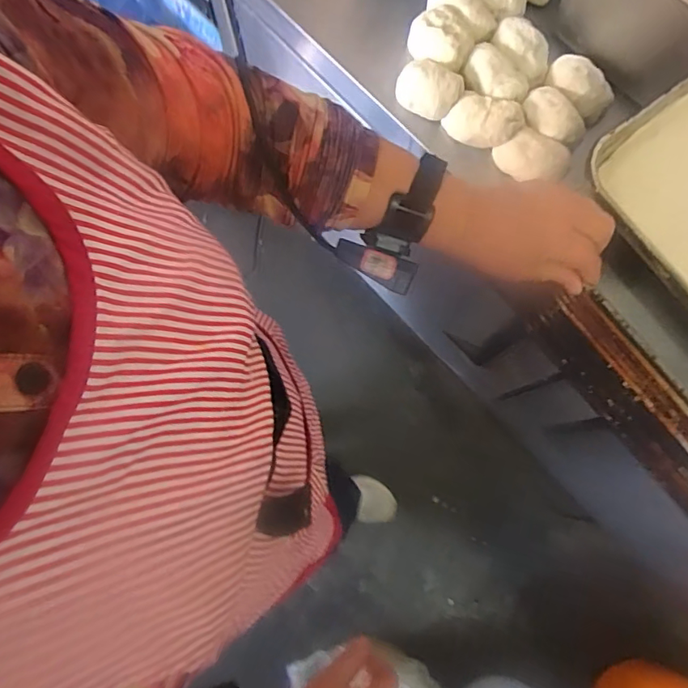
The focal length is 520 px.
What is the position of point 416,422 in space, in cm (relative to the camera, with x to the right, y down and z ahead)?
(18.5, 20.0, 132.3)

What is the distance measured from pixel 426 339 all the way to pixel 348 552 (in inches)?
22.05

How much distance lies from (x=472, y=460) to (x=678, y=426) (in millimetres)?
888

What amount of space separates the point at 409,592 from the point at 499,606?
22.0 cm

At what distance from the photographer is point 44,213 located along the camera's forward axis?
0.717 feet

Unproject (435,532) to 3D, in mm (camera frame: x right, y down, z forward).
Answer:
(223, 460, 1263)

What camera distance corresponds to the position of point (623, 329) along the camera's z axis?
16.18 inches

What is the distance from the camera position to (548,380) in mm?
851

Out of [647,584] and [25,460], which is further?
[647,584]

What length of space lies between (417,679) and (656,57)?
108.8cm

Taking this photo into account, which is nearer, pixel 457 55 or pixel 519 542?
pixel 457 55

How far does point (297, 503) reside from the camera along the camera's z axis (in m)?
0.386

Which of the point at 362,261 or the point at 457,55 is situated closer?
the point at 362,261

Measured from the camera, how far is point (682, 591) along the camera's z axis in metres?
1.097

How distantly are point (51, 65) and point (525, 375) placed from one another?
2.681 ft

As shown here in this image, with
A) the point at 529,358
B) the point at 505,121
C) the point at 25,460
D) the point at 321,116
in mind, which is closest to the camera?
the point at 25,460

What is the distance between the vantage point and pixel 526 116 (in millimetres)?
599

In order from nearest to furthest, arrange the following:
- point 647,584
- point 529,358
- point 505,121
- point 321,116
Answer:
point 321,116
point 505,121
point 529,358
point 647,584

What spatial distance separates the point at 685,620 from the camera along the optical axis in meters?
1.119

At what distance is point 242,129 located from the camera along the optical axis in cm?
34.5

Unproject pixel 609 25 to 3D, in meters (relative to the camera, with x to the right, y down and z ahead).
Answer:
(0.309, -0.371, 0.602)

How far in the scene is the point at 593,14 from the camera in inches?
23.73

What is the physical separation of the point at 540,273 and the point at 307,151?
204mm
